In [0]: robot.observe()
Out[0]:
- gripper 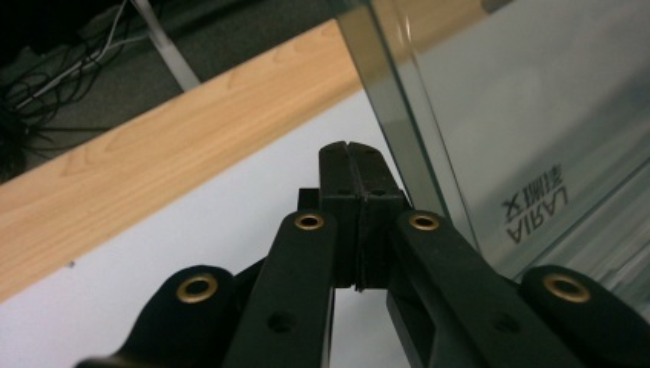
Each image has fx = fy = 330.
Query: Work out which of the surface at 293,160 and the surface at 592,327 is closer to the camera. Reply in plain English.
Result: The surface at 592,327 is closer.
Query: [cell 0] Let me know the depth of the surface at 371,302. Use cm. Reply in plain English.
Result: I'd estimate 13.5 centimeters.
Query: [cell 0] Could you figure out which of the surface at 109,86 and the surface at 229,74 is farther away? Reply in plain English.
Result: It's the surface at 109,86.
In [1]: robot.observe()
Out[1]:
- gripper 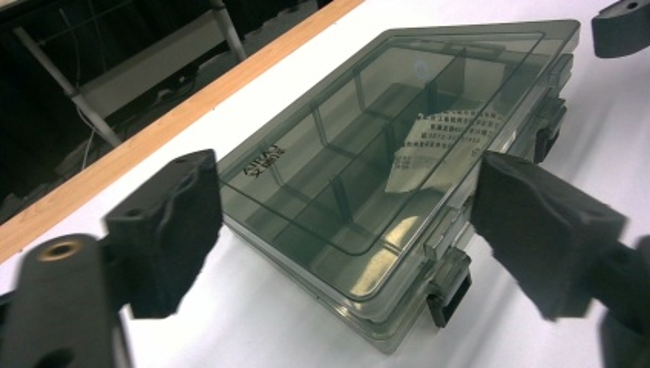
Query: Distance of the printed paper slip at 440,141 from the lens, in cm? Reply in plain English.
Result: It's roughly 18.8 centimeters from the lens.
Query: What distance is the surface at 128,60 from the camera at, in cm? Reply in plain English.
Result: Roughly 145.1 centimeters from the viewpoint.
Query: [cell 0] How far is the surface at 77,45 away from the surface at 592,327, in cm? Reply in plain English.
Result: It comes to 189.9 centimeters.
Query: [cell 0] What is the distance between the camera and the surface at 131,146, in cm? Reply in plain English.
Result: Maybe 22.1 centimeters.
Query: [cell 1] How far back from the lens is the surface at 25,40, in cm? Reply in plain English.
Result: 111.1 centimeters.
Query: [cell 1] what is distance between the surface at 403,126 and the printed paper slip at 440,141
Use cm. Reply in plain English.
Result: Close to 2.6 centimeters.
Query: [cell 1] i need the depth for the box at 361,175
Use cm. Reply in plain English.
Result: Close to 19.4 centimeters.
